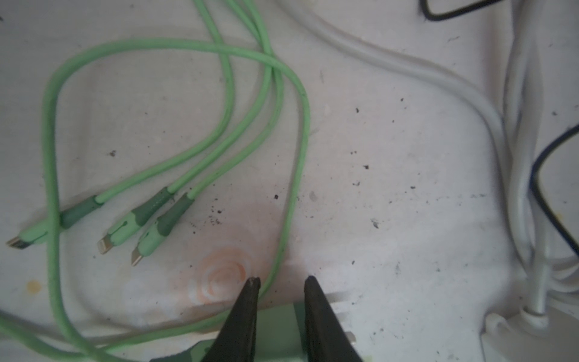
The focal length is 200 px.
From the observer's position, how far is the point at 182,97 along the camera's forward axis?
9.6 cm

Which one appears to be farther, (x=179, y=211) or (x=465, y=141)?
(x=465, y=141)

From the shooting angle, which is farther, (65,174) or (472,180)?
(472,180)

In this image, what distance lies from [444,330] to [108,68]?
229mm

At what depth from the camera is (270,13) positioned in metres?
0.10

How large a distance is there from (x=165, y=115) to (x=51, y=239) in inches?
2.78

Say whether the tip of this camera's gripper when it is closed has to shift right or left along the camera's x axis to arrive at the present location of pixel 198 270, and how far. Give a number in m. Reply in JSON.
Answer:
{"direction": "left", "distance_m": 0.042}

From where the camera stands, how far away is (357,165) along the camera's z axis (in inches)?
4.34

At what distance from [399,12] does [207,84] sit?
10.5 centimetres

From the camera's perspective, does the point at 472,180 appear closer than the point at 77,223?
No

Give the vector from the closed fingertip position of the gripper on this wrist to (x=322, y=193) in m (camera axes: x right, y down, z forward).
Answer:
(0.022, -0.041, 0.015)

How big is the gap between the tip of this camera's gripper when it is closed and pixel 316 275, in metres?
0.03

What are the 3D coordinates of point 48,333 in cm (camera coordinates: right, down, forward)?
(-11.2, 7.2, 9.8)

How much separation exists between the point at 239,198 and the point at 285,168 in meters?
0.03

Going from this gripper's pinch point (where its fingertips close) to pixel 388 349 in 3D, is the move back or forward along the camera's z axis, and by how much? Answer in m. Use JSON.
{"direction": "forward", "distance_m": 0.029}

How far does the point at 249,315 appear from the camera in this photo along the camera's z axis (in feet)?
0.23

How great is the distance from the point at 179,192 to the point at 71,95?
0.06 m

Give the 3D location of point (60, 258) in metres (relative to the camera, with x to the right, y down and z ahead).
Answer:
(-0.104, 0.037, 0.096)

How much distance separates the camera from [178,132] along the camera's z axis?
9.7cm

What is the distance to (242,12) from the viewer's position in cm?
9.4

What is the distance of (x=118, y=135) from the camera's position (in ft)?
0.31

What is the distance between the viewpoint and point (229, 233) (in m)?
0.10

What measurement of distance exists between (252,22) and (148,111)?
0.205 ft

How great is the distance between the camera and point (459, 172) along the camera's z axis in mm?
119

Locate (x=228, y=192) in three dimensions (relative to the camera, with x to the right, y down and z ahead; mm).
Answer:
(-27, 9, 103)
